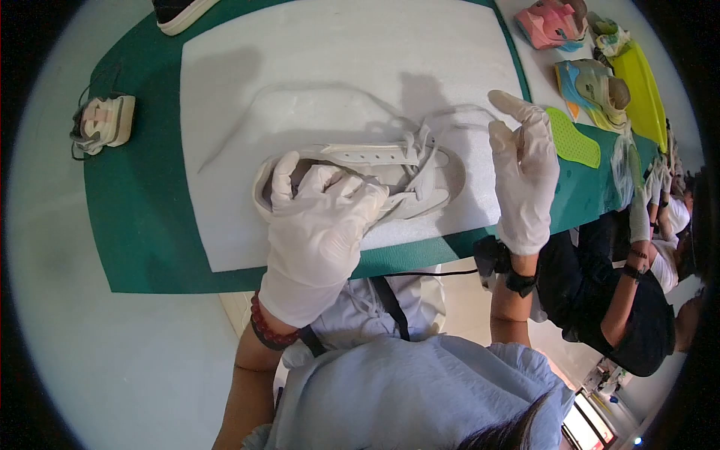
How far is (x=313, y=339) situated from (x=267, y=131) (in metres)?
0.34

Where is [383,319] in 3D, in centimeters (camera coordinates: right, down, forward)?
(4.3, 16.5, 37.5)

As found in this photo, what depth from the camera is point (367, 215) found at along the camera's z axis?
18.1 cm

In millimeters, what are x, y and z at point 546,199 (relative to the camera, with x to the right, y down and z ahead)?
(158, -20, 146)

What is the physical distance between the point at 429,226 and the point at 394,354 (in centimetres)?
16.7

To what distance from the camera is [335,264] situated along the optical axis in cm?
17.0

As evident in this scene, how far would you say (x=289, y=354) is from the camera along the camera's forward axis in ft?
1.26

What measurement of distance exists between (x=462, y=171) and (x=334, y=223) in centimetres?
16.6

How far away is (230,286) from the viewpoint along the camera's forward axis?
30.2cm

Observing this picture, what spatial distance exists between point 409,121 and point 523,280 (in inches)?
9.17

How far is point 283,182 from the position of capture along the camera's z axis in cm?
18.4

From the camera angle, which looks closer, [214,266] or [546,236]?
[546,236]

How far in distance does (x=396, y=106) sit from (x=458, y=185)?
0.390 feet

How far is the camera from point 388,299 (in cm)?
41.2

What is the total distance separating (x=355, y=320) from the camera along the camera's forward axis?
37.8 centimetres

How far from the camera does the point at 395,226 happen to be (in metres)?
0.29

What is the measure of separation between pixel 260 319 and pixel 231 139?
21.0 cm

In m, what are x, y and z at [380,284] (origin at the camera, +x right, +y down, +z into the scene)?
(0.043, 0.117, 0.439)

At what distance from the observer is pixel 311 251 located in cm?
16.5
